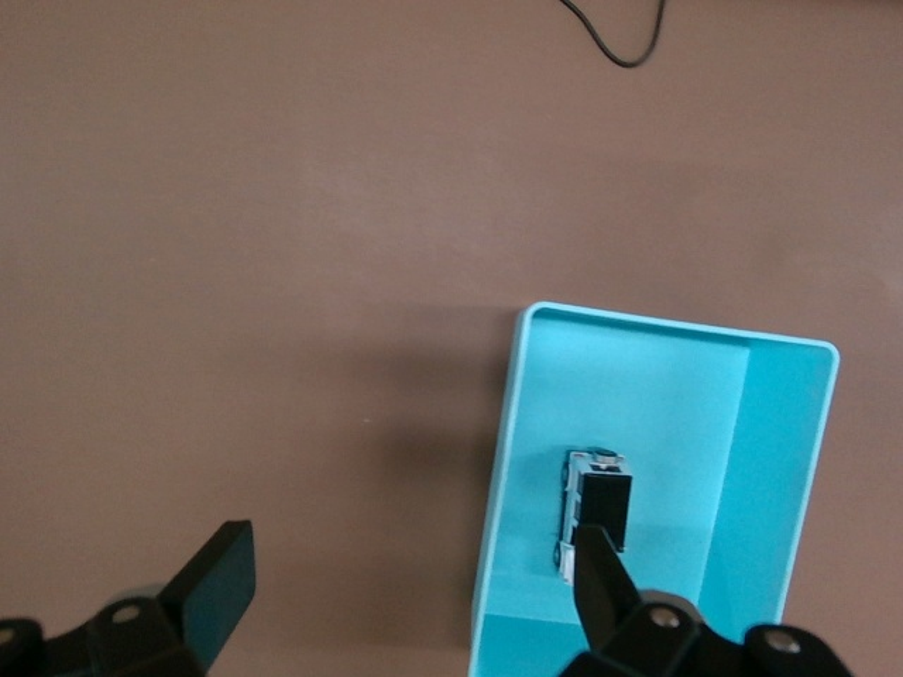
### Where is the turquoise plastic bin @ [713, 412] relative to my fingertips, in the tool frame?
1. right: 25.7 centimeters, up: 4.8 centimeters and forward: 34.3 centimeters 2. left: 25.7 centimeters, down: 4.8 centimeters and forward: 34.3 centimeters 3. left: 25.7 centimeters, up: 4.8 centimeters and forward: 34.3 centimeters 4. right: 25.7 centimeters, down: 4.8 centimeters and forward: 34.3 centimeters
4. right: 25.7 centimeters, down: 4.8 centimeters and forward: 34.3 centimeters

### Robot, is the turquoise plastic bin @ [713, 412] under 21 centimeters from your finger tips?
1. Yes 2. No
2. No

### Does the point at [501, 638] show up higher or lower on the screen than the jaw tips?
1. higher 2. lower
2. lower

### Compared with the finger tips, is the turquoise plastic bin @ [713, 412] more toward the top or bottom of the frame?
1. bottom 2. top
2. top

